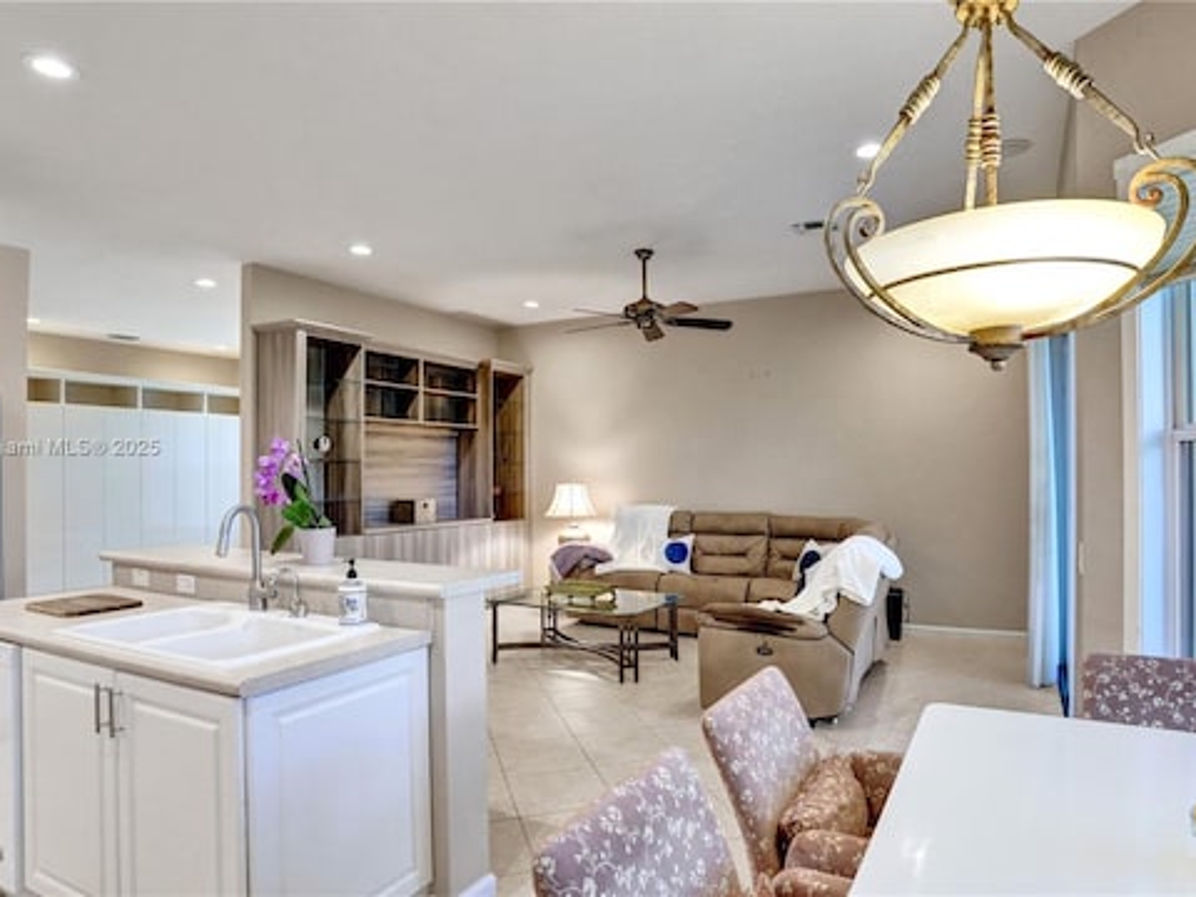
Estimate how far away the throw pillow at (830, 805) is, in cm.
170.4
